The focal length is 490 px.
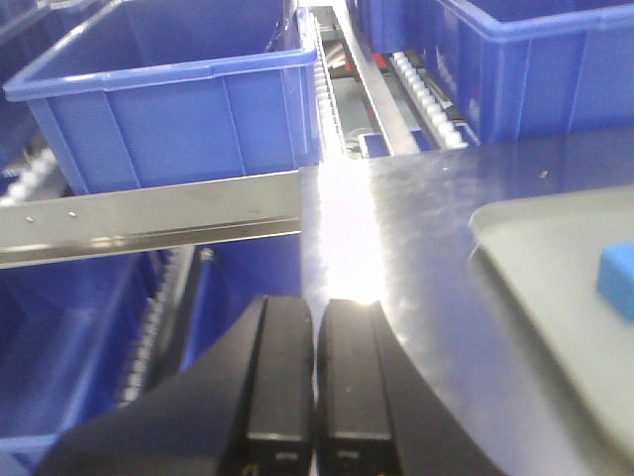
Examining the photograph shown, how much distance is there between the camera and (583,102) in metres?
0.591

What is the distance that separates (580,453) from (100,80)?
53.2 cm

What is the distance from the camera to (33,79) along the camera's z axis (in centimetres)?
57.7

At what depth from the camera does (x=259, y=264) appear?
1.179m

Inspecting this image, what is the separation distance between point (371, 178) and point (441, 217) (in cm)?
11.4

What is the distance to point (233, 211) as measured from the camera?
63.7 centimetres

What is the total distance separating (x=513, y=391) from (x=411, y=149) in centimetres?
39.7

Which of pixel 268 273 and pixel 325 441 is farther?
pixel 268 273

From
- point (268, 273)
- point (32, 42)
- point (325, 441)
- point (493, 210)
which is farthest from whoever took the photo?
point (268, 273)

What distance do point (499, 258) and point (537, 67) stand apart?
297mm

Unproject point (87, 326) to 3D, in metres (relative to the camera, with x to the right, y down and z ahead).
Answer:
(-0.531, 0.264, 1.190)

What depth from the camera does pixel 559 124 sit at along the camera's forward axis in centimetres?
60.5

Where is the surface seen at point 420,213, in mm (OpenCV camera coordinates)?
(108, -4, 463)

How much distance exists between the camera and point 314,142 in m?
0.620

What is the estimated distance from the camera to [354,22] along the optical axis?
3.777 ft

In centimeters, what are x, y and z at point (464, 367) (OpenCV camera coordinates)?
(9.5, 9.1, 29.7)

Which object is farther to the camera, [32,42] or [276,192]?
[32,42]

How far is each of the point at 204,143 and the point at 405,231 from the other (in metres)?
0.284

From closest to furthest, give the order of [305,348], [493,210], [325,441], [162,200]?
1. [325,441]
2. [305,348]
3. [493,210]
4. [162,200]

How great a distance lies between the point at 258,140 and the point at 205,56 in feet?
1.509

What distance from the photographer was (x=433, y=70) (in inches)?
34.73

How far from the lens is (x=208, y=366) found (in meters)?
0.088

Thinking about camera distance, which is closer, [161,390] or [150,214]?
[161,390]
